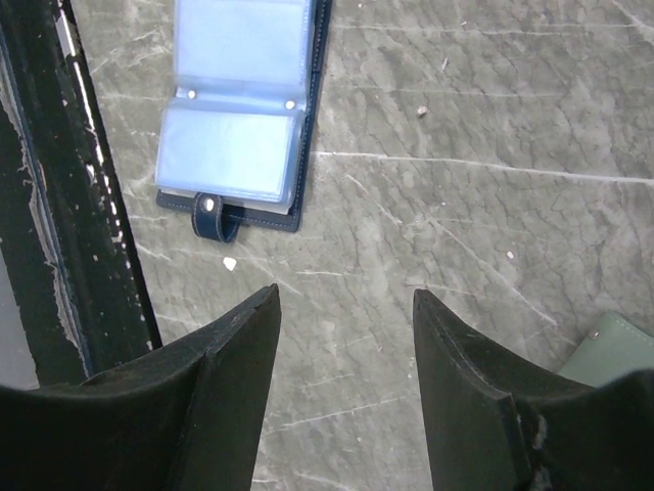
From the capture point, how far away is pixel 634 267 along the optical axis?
0.743 ft

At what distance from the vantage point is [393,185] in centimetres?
26.7

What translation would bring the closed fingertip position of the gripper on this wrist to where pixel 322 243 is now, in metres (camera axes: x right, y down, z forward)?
(-0.008, -0.019, 0.136)

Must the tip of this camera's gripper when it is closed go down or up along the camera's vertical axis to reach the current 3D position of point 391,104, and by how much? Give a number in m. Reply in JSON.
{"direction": "up", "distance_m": 0.102}

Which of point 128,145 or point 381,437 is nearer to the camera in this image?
point 381,437

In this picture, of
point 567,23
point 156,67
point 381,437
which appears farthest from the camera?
point 156,67

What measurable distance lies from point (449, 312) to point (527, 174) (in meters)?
0.159

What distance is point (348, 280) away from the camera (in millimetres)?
282

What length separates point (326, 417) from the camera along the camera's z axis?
29.5cm

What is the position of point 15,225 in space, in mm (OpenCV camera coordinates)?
(-244, -16, 366)

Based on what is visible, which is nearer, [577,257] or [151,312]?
[577,257]

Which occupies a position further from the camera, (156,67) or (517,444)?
(156,67)

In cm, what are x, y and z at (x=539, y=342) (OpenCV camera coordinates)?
(12.2, 5.5, 24.6)

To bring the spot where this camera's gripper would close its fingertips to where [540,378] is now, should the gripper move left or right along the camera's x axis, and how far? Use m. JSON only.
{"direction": "right", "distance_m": 0.030}

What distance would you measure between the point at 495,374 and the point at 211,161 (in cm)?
24.5

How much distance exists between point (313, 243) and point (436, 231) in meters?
0.079

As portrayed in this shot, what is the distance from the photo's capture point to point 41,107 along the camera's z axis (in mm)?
352

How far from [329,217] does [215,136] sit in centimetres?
8.8

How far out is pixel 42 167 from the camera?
357mm

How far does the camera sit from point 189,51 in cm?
29.1

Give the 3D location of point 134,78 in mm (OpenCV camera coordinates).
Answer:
(-136, -119, 324)

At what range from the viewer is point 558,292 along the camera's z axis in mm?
240

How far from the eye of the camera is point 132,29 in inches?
12.63

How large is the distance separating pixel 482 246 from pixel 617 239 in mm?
71

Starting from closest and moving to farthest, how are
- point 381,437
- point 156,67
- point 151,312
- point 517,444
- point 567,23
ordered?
point 517,444, point 567,23, point 381,437, point 156,67, point 151,312

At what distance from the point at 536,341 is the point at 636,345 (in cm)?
4.9

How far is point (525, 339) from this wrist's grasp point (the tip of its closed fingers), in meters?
0.152
